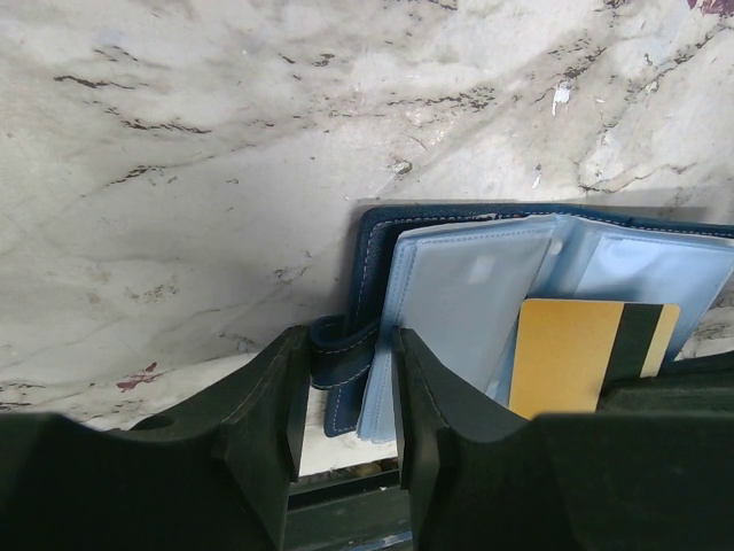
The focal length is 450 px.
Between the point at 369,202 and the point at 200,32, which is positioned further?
the point at 369,202

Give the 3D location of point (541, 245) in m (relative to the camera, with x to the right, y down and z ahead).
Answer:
(0.058, -0.012, 0.153)

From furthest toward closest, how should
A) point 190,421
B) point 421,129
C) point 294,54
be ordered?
point 421,129
point 294,54
point 190,421

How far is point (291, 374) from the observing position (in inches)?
4.60

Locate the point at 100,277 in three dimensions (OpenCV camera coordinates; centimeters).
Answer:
(-7.0, -0.1, 11.5)

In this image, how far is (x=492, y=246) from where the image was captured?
0.143 meters

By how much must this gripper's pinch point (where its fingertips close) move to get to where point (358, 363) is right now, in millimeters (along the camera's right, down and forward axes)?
(3, 8, 1)

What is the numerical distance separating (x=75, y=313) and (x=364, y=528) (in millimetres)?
213

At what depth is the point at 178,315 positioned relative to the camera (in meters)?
0.130

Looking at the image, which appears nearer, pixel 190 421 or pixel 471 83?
pixel 190 421

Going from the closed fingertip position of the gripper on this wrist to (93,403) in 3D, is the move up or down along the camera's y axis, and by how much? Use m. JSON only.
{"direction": "down", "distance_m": 0.019}

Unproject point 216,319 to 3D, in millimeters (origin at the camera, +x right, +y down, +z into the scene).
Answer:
(-47, 12, 136)

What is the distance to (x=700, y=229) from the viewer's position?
0.166 meters

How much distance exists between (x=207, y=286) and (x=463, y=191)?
0.082 metres

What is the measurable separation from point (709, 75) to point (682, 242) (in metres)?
0.056

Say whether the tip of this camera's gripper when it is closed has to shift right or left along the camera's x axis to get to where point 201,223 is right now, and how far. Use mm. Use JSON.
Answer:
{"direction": "left", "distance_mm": 37}

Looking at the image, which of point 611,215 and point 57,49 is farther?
point 611,215

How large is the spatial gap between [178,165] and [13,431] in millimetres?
84

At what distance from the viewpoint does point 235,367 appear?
0.150 m

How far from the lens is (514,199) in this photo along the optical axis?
0.148m

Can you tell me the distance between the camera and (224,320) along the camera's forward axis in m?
0.137

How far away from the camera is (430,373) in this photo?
10.1 centimetres

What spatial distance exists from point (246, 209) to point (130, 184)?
2.7cm

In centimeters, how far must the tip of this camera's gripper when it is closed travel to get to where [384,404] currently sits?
3.7

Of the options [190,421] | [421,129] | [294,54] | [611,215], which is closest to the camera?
[190,421]

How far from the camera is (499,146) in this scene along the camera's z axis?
0.134 m

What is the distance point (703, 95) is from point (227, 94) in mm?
154
